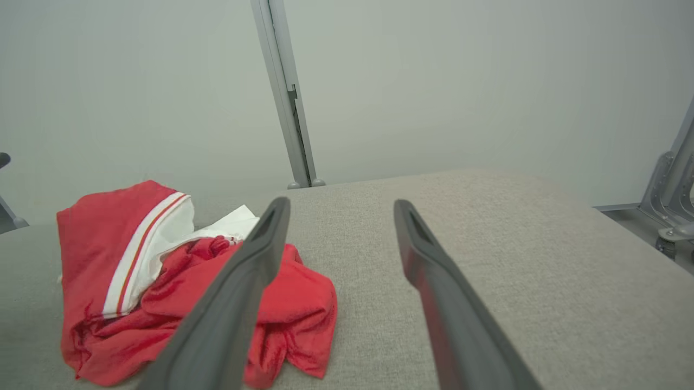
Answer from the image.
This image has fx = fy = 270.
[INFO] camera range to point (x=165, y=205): 28 cm.
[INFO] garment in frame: Y.
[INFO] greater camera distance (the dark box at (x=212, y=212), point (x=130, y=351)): Not found.
